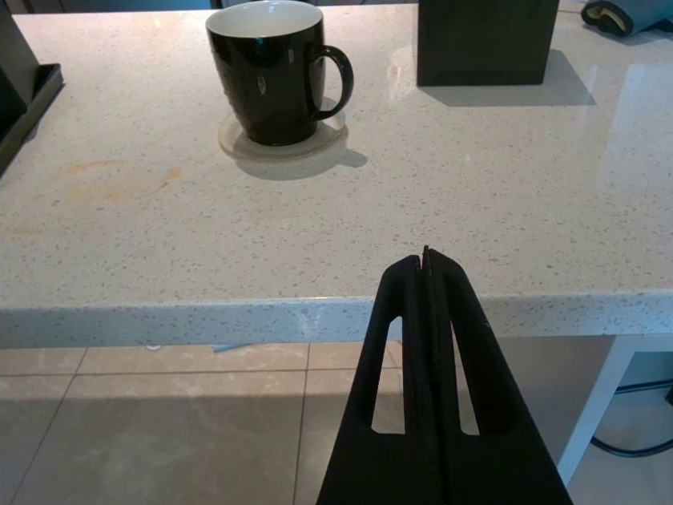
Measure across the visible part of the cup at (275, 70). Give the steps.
Physical size ~ 9.1 cm
Edges: (224, 88), (337, 49)
Apparent size = sqrt((337 - 224)**2 + (88 - 49)**2) = 120 px
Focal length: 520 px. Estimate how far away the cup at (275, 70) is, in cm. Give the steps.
Distance = focal length * physical size / apparent size = 520 * 9.1 / 120 = 39.4 cm
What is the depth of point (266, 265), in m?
0.32
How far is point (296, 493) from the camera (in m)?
1.07
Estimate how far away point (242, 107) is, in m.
0.40
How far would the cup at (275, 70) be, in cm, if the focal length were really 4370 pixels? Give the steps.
Distance = focal length * physical size / apparent size = 4370 * 9.1 / 120 = 331.4 cm
